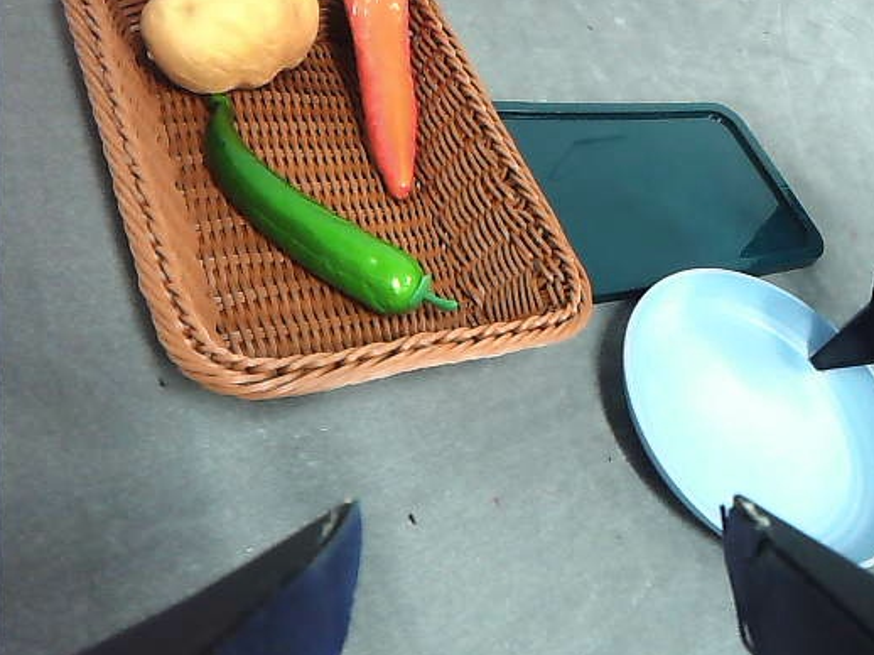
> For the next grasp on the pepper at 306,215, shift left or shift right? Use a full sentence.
To center on the pepper at 306,215, the arm must translate left.
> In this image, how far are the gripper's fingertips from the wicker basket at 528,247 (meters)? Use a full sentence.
Distance from the claw tips to the wicker basket at 528,247 is estimated at 0.279 meters.
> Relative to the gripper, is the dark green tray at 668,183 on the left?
no
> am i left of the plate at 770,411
yes
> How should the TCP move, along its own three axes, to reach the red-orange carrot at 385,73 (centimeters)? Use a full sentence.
In the gripper's own frame, the offset from the fingertips to the red-orange carrot at 385,73 is 8.9 centimeters to the left, 7.6 centimeters up and 34.3 centimeters forward.
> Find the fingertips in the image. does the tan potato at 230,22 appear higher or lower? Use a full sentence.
In the image, the tan potato at 230,22 appears higher than the fingertips.
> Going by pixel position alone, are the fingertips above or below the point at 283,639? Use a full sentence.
The fingertips appear above the point at 283,639 in the image.
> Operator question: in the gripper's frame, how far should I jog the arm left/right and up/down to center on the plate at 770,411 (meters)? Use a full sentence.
Aligning the claw with the plate at 770,411 in the tool frame takes 0.136 meters to the right and 0.114 meters down.
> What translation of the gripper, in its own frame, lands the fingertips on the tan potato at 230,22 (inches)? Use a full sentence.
The fingertips will meet the tan potato at 230,22 after a gripper-frame move of 6.1 inches to the left, 3.9 inches up and 11.8 inches forward.
